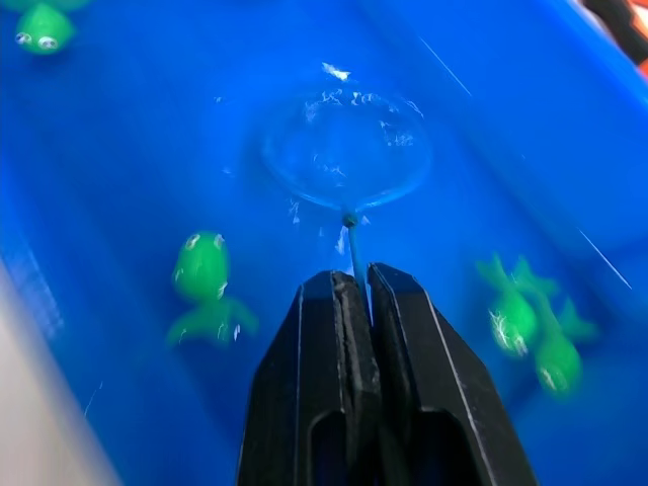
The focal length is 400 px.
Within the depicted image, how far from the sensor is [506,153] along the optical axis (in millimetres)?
174

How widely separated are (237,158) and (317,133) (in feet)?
0.11

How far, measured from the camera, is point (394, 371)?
2.50 inches

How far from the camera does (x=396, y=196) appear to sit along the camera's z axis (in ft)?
0.51

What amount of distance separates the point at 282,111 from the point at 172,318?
0.09 m

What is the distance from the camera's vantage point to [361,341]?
67mm

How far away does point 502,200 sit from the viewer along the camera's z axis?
0.17m

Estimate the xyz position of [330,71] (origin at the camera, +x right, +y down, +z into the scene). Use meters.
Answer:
(0.003, -0.076, 0.176)

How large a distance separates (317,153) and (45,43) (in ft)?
0.37

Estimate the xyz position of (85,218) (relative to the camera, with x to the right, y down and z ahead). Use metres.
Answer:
(-0.080, -0.008, 0.133)

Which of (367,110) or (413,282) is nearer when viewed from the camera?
(413,282)

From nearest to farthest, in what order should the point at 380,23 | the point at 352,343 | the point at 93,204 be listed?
the point at 352,343, the point at 93,204, the point at 380,23

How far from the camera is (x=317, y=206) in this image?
145 millimetres

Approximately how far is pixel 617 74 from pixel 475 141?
55 millimetres

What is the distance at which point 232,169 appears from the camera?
0.15 metres

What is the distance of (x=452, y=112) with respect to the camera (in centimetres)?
17.9

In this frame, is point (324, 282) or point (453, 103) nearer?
point (324, 282)

